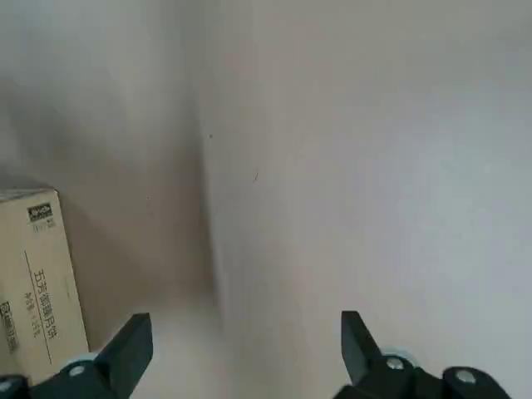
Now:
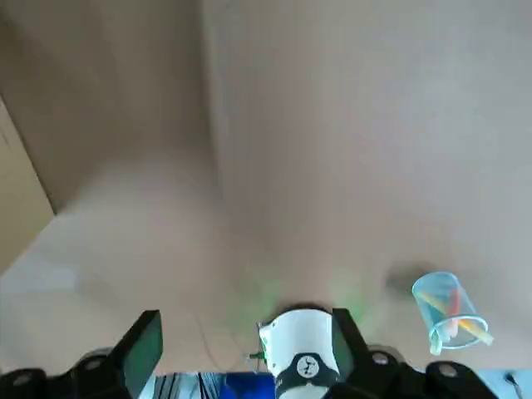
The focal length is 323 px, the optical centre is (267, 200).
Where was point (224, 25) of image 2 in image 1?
[221, 215]
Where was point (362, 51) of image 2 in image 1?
[314, 224]
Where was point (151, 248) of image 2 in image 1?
[166, 386]
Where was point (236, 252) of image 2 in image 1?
[239, 386]
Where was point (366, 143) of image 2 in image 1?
[332, 285]
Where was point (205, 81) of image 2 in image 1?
[210, 249]
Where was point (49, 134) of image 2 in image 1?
[98, 291]
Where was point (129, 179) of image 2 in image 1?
[152, 324]
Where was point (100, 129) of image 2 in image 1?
[135, 286]
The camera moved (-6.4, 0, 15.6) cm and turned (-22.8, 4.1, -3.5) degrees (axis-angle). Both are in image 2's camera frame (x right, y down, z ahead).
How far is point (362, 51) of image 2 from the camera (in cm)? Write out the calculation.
Match in image 1: (314, 224)
Lens distortion: small
With the camera's turn undone = (314, 224) rotated by (22.8, -4.1, 3.5) degrees = (295, 94)
Disparity in x = 295 - 362 = -67 px
Pixels from centre = 295 - 267 = 28 px
Depth = (focal length * move right - pixels from centre * move ahead) / disparity = (323 * (-6.4) - 28 * 15.6) / (-67) = (-2067.2 - 436.8) / (-67) = -2504 / (-67) = 37.4 cm
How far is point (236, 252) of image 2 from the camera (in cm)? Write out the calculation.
Match in image 1: (239, 386)
Lens distortion: small
With the camera's turn undone = (239, 386) rotated by (22.8, -4.1, 3.5) degrees = (214, 239)
Disparity in x = 214 - 236 = -22 px
Pixels from centre = 214 - 267 = -53 px
Depth = (focal length * move right - pixels from centre * move ahead) / disparity = (323 * (-6.4) - (-53) * 15.6) / (-22) = (-2067.2 - (-826.8)) / (-22) = -1240.4 / (-22) = 56.4 cm
